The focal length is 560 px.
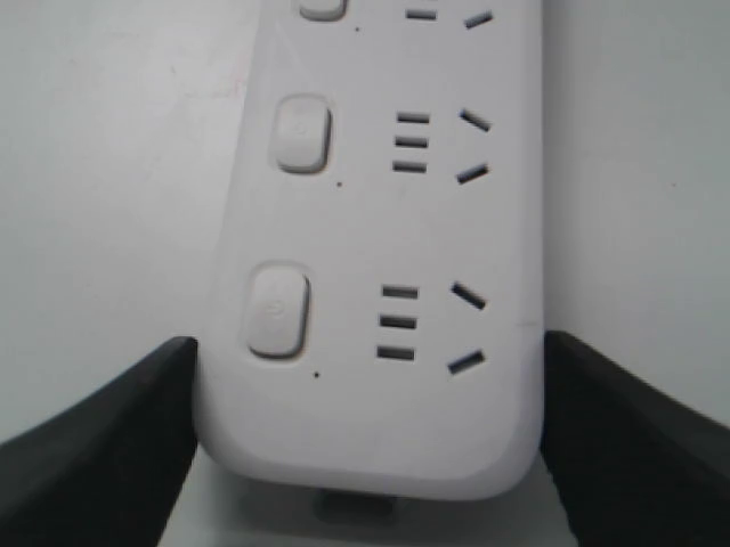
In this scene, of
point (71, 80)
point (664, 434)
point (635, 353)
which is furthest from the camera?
point (71, 80)

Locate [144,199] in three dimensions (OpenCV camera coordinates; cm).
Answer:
(-5.9, -1.3, 15.3)

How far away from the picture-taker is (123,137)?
0.159 m

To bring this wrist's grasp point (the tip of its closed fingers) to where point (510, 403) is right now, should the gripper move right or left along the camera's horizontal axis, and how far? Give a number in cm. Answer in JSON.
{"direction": "right", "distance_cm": 2.4}

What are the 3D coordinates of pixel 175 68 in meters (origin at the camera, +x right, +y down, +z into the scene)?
(-0.055, -0.053, 0.166)

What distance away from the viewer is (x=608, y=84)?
6.49 inches

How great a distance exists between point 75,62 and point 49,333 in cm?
8.0

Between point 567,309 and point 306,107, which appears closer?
point 306,107

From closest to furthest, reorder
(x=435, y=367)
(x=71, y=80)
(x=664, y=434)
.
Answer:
(x=664, y=434)
(x=435, y=367)
(x=71, y=80)

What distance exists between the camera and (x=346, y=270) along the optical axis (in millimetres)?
107

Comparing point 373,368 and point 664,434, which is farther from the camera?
point 373,368

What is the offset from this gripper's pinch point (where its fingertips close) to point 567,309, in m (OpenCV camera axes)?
(0.050, -0.016, 0.024)

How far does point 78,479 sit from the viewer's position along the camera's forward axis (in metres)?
0.074

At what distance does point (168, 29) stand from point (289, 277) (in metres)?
0.106

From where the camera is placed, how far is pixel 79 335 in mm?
141

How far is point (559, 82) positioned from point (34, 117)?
15.1 centimetres

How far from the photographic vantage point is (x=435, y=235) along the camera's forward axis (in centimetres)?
10.8

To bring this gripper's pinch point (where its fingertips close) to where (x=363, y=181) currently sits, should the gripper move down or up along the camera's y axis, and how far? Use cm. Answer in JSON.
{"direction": "up", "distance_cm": 4.5}

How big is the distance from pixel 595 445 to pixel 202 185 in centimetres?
11.4

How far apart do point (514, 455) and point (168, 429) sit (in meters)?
0.062

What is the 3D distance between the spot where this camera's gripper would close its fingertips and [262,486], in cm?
3.4

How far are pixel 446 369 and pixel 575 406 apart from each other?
2.5 centimetres

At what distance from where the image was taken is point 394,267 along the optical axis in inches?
4.19

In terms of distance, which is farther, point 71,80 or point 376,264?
point 71,80

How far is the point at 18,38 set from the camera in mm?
169

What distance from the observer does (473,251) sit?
0.352 ft

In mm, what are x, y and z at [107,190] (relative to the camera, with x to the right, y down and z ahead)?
(-69, -16, 154)
